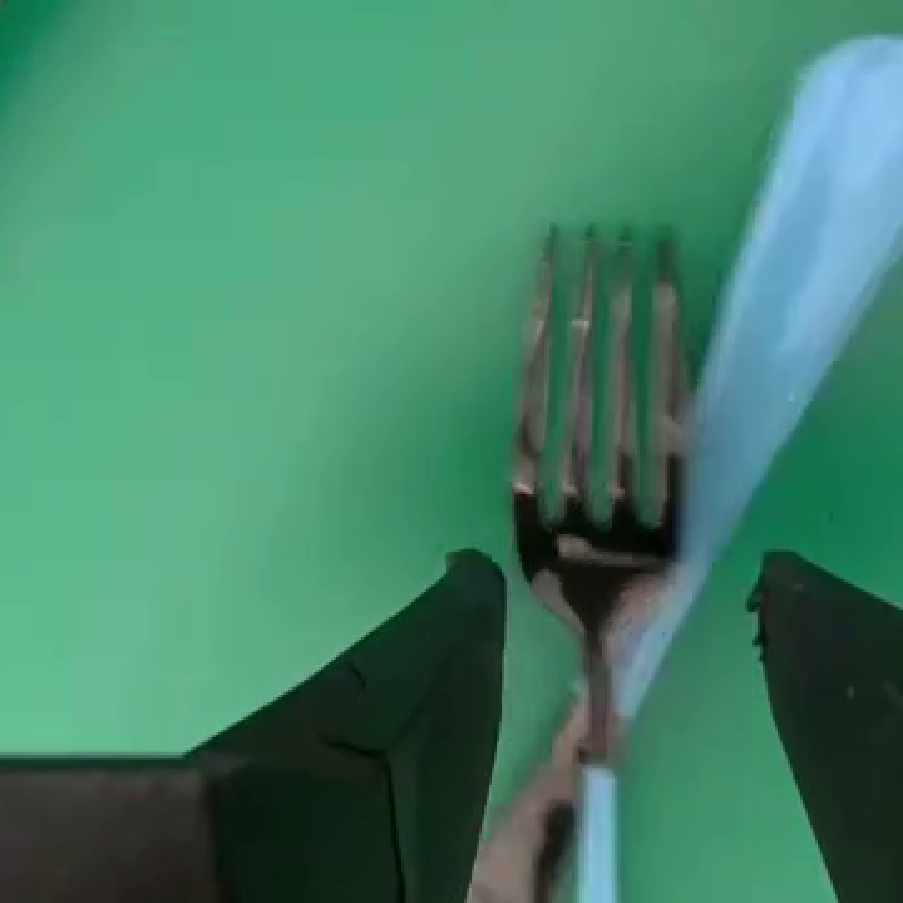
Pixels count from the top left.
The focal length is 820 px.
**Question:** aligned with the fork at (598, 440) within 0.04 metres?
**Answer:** Yes

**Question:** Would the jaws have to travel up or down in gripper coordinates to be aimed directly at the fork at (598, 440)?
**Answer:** Up

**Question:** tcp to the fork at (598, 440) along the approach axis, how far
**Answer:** About 0.3 inches

